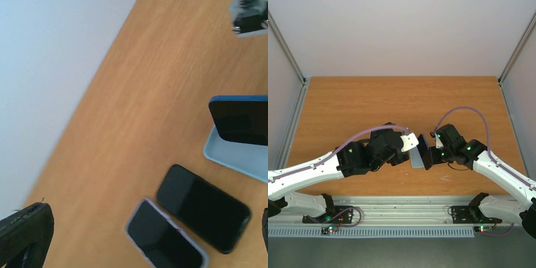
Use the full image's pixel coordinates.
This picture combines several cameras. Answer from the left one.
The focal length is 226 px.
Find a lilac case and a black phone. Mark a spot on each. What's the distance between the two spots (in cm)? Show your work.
Lilac case: pixel (164, 244), depth ≈ 35.7 cm
Black phone: pixel (204, 207), depth ≈ 34.0 cm
Difference across the image ≈ 8.9 cm
Depth difference = 35.7 - 34.0 = 1.7 cm
Distance = √(difference across the image² + depth difference²) = √(8.9² + 1.7²) = 9.1 cm
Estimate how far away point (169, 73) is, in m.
0.485
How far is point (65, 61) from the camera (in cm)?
58.9
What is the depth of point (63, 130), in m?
0.656
